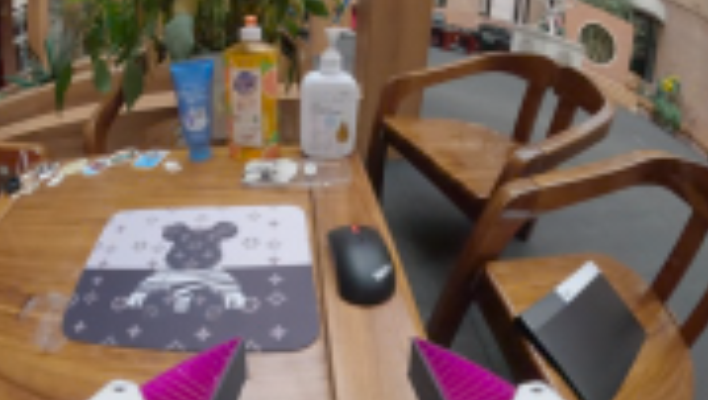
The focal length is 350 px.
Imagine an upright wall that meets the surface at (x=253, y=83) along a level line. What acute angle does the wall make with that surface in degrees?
2°.
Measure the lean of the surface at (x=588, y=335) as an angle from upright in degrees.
89°.
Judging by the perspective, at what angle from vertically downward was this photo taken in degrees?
58°.
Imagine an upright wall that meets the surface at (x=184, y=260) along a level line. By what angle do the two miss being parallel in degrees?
89°.
